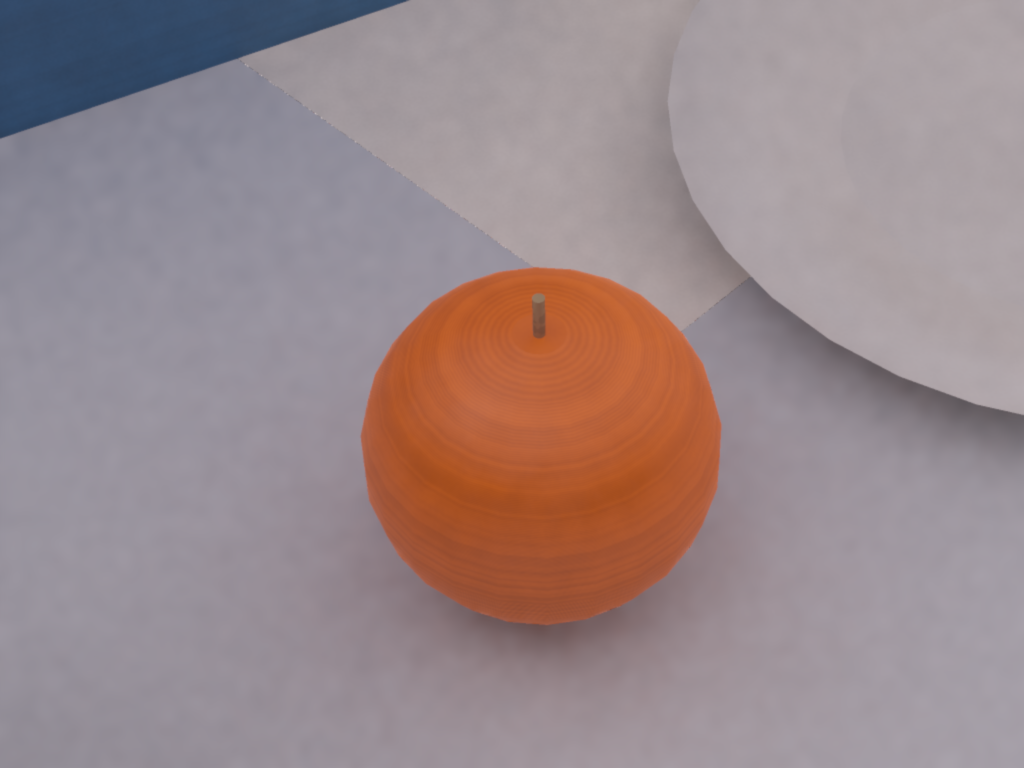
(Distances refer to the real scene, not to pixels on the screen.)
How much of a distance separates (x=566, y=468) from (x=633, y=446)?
14 millimetres

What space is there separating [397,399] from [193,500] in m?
0.078

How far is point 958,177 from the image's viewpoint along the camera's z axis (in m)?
0.527

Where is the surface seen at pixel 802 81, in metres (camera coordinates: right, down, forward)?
(0.075, -0.078, 0.545)

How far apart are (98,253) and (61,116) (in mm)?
52

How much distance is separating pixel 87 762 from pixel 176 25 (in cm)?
21.1

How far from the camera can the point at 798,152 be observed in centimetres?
52.7

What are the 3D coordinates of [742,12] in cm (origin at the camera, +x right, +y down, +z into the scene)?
(6.1, -9.8, 55.4)

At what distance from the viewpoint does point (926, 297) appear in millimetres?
493

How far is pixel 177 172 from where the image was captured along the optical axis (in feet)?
1.774

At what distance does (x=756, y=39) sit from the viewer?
55.0 centimetres

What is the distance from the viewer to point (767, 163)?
52.1cm

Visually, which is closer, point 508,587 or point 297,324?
point 508,587

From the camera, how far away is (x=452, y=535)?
407mm

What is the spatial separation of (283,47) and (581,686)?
0.717 ft

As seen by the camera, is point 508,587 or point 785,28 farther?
point 785,28

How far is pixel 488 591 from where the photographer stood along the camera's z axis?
414mm

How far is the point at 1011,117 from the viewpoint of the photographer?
541mm

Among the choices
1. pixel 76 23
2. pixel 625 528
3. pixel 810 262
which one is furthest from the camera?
pixel 76 23

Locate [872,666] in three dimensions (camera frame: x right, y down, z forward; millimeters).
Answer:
(75, 59, 439)

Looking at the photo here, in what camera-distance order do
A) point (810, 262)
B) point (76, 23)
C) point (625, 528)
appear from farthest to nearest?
point (76, 23) → point (810, 262) → point (625, 528)

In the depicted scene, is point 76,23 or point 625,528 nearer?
point 625,528

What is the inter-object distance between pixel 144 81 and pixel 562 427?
212mm
